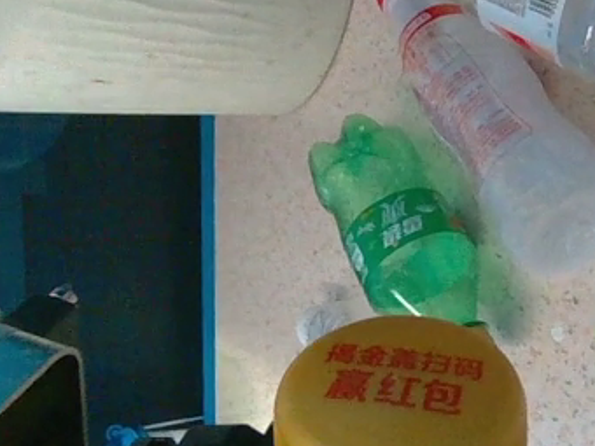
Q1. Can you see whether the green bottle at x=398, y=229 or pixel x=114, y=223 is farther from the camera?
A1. pixel x=114, y=223

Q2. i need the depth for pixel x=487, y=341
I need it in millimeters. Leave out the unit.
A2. 79

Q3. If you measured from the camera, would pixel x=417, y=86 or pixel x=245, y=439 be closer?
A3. pixel x=245, y=439

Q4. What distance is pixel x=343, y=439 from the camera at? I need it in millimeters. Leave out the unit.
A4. 67

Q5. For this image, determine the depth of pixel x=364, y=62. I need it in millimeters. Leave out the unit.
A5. 454

